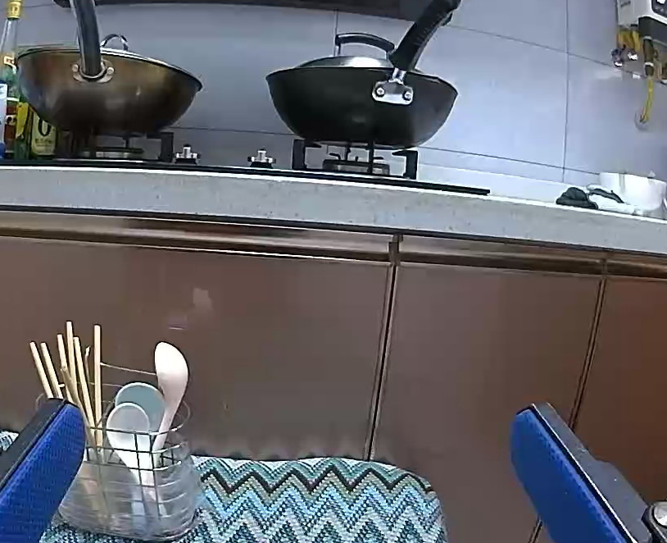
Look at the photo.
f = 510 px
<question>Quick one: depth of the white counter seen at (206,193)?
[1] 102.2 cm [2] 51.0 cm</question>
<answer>2</answer>
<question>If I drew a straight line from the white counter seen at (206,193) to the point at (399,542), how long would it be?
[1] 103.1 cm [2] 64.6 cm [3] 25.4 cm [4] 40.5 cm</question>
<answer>4</answer>
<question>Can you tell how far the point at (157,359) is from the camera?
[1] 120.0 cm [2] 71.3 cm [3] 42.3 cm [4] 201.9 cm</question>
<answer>3</answer>
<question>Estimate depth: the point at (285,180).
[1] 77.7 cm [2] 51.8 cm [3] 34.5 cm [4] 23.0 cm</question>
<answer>2</answer>
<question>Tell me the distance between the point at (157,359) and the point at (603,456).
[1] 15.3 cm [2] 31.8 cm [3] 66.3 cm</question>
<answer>3</answer>
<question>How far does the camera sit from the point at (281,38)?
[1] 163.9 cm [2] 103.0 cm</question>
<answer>2</answer>
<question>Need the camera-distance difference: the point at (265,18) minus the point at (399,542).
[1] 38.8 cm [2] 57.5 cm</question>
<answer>2</answer>
